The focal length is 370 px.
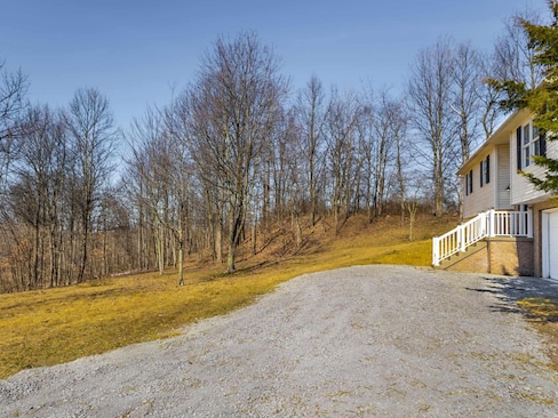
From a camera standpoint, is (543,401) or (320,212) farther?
(320,212)

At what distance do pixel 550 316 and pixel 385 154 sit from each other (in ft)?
85.1

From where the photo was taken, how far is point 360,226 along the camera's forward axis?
2848 centimetres

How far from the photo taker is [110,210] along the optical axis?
98.8 feet

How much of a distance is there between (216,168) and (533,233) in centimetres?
1239

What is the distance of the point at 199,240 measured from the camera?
35.3m

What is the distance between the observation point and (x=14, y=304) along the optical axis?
36.2 ft

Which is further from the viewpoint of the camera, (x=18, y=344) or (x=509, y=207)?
(x=509, y=207)

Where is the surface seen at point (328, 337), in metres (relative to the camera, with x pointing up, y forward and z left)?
(-1.87, 5.36, -0.73)

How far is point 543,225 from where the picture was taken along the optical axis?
35.6 feet

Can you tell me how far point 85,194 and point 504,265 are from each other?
2220 cm

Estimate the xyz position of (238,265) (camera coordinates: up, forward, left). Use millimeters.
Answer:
(-3138, 20675, 2231)

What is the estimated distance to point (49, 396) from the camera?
150 inches

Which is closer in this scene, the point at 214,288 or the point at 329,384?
the point at 329,384

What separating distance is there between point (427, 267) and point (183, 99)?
1315 cm

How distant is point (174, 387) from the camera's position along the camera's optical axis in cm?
382

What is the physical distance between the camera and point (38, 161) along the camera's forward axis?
73.4 ft

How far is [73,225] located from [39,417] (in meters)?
24.6

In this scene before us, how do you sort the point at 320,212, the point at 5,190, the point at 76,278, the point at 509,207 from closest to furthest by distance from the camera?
the point at 509,207, the point at 5,190, the point at 76,278, the point at 320,212

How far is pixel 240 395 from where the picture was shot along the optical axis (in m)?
3.51

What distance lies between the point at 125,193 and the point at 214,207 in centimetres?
930

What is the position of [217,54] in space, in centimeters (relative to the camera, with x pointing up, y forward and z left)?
(706, 1739, 278)

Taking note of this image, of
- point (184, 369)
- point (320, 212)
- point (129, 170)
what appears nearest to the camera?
point (184, 369)
